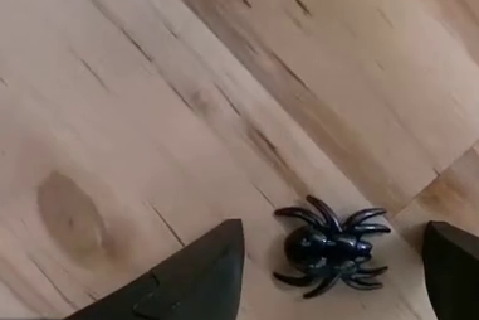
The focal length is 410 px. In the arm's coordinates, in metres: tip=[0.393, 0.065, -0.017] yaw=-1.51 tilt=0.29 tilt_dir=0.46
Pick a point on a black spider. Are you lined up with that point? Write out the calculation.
Black spider: at (328, 247)
Where the gripper would land: (338, 233)
Gap right in the picture ≈ -0.002 m
Gap up in the picture ≈ -0.001 m
Picture right, in the arm's axes = (cos(yaw), sin(yaw)) = (cos(-1.51), sin(-1.51)) = (0.061, -0.998)
Picture up, in the arm's axes = (-sin(yaw), cos(yaw)) = (0.998, 0.061)
Move = gap right × picture right + gap up × picture up = -0.002 × (0.061, -0.998) + (-0.001) × (0.998, 0.061) = (-0.001, 0.002) m
Goal = tip + move = (0.393, 0.065) + (-0.001, 0.002) = (0.392, 0.067) m
Length of the move = √((-0.001)² + 0.002²) = 0.002 m
Lined up (within 0.02 m)? 0.002 < 0.02, so yes
